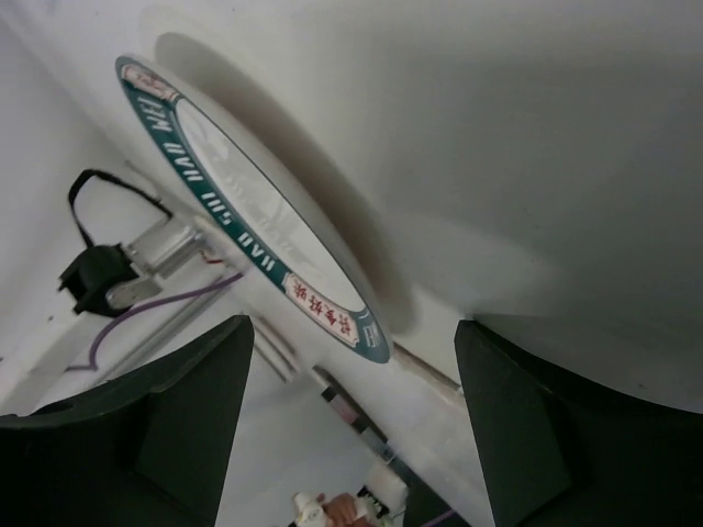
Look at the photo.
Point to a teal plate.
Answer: (x=254, y=230)
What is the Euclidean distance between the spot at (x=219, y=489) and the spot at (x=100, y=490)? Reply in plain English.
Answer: ~60 mm
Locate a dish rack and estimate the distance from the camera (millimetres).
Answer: There isn't a dish rack in this view.
